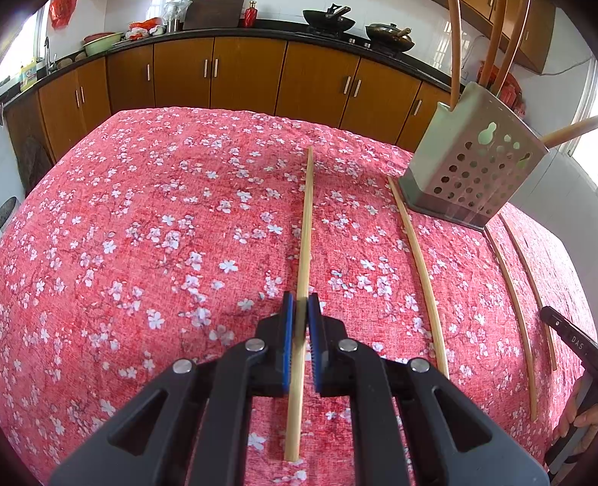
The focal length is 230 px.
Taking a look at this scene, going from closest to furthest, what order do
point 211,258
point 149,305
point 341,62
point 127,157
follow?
point 149,305 < point 211,258 < point 127,157 < point 341,62

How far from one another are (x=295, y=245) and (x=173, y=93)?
1.428 meters

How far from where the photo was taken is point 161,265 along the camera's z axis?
128 millimetres

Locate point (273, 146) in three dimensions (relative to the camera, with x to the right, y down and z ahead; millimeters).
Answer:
(-27, -104, 238)

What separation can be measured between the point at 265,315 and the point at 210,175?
0.133 meters

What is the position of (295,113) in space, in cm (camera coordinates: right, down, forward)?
(-1.7, -73.3, 117.8)

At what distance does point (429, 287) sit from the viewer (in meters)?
0.153

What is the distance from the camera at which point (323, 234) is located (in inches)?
6.75

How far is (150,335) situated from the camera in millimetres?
100

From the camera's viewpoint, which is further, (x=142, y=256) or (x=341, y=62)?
(x=341, y=62)

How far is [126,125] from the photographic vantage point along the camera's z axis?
230mm

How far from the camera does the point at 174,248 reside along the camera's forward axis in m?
0.137

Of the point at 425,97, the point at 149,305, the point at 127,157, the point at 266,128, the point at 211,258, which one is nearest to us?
the point at 149,305

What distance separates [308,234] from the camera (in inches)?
6.39

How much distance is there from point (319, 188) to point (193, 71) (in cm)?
129.7

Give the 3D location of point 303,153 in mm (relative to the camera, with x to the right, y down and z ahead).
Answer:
(4, -97, 240)

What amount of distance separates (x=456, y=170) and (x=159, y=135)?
1.055 feet

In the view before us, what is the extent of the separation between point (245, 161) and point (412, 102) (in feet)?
4.373

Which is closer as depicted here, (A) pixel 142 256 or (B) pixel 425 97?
(A) pixel 142 256

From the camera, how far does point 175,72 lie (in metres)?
0.912

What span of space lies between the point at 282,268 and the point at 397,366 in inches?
3.71

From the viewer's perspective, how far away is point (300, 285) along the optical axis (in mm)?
136

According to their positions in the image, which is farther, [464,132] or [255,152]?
[255,152]
